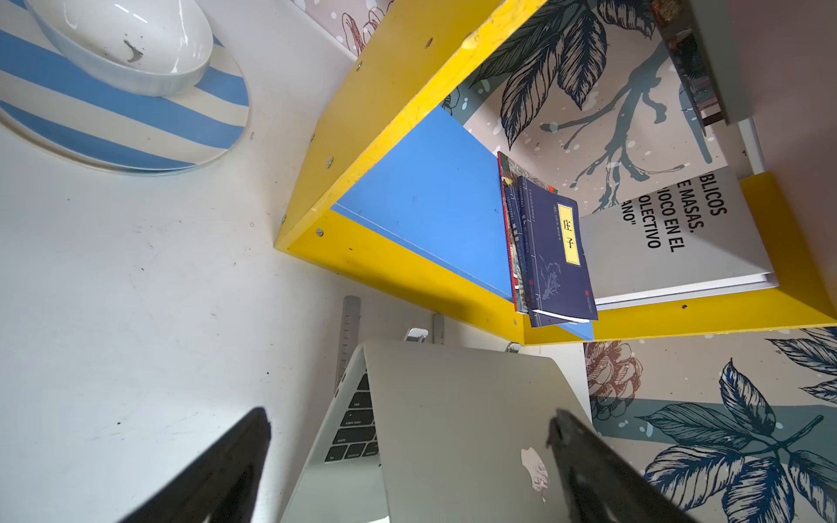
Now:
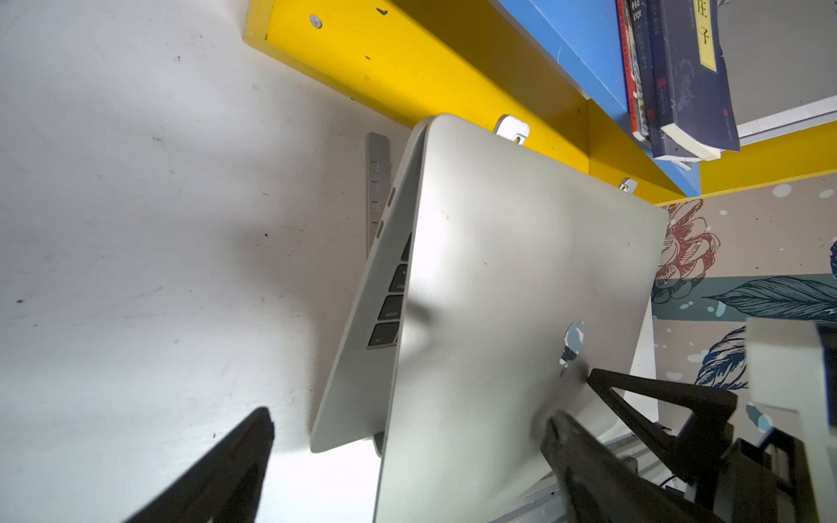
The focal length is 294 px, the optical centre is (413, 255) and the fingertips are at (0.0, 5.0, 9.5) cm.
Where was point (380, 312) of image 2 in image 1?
[334, 439]
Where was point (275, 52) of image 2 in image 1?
[292, 252]
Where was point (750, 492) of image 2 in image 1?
out of view
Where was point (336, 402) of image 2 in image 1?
[298, 503]
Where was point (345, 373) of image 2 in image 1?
[307, 481]
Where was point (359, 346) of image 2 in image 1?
[319, 462]
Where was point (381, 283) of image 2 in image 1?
[336, 421]
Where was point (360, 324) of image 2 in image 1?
[321, 447]
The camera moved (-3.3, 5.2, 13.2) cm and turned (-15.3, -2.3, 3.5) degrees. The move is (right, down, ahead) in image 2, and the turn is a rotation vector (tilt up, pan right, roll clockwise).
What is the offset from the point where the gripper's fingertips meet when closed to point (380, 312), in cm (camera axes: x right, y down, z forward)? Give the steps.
Match in image 1: (334, 439)
Lens distortion: small, but non-square pixels can throw off triangulation
Depth ~ 15.9 cm
Right of the camera ~ -1.8 cm
Down from the camera ~ 2.9 cm
From the fingertips = (right, down, depth) - fingertips = (-1.8, 2.9, 15.9) - (0.0, 5.0, 9.5) = (-1.8, -2.1, 6.4) cm
Between the fingers? no
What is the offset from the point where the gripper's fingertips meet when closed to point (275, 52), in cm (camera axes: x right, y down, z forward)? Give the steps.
Match in image 1: (292, 252)
Lens distortion: small, but non-square pixels can throw off triangulation
Depth ~ 21.5 cm
Right of the camera ~ -10.1 cm
Down from the camera ~ -14.0 cm
From the fingertips = (right, down, depth) - fingertips = (-10.1, -14.0, 21.5) - (0.0, 5.0, 9.5) = (-10.1, -19.0, 12.0) cm
Between the fingers? no
